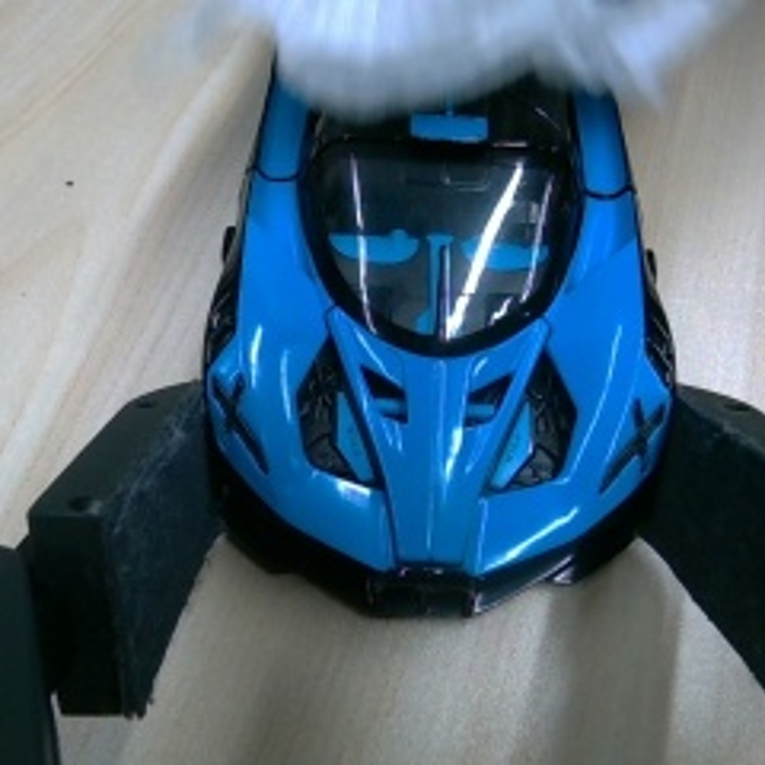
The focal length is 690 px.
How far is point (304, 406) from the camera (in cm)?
8.6
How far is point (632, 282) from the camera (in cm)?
8.9
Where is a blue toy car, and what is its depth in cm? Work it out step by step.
Pixel: (441, 349)
Edge pixels: (439, 109), (439, 610)
Span in the image = 610 − 109 = 501 px
Physical span ≈ 6.7 cm
Depth = focal length × physical span / span in the image = 690 × 6.7 / 501 = 9.2 cm
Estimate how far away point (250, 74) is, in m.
0.159
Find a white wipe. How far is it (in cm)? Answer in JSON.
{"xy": [377, 55], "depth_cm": 10.4}
